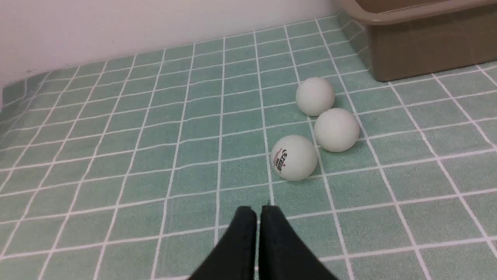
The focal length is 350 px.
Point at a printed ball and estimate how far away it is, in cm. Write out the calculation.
Pixel: (293, 158)
Opposite edges: (290, 135), (298, 180)
Size in pixels = √((298 − 290)² + (180 − 135)²) = 46 px
Actual size ≈ 4.0 cm
Depth = focal length × actual size ÷ size in pixels = 350 × 4.0 ÷ 46 = 30.4 cm
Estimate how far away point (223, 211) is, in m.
0.30
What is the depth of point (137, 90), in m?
0.47
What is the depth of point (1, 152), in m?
0.41
